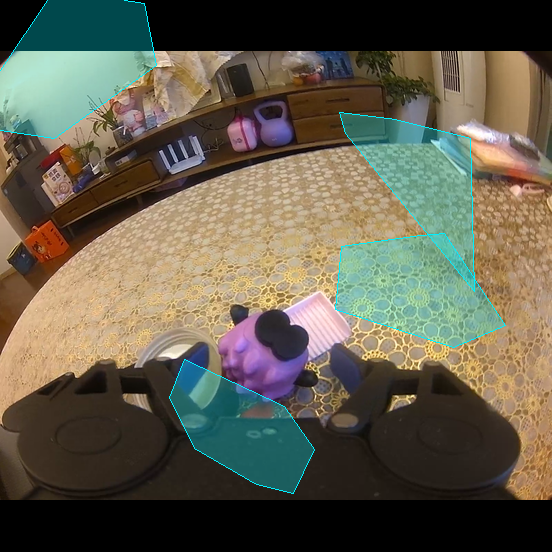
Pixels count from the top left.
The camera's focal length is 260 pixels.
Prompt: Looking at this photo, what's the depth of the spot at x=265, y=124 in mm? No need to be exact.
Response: About 1192 millimeters

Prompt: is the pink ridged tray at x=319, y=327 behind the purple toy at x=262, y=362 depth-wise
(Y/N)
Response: Y

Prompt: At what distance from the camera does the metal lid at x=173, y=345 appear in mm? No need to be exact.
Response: About 185 millimeters

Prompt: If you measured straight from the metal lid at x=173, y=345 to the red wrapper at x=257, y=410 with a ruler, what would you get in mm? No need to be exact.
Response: About 86 millimeters

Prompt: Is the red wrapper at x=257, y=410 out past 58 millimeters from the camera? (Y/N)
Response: Y

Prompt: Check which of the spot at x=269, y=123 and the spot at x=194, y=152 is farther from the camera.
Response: The spot at x=194, y=152

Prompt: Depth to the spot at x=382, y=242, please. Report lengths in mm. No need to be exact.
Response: About 228 millimeters

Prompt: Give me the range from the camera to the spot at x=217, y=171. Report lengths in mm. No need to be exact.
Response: About 1497 millimeters

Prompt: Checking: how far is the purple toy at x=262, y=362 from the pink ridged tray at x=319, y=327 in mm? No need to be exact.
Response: About 64 millimeters

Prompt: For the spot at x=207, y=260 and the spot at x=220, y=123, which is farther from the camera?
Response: The spot at x=220, y=123

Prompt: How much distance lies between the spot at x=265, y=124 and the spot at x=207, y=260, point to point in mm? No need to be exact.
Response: About 1253 millimeters

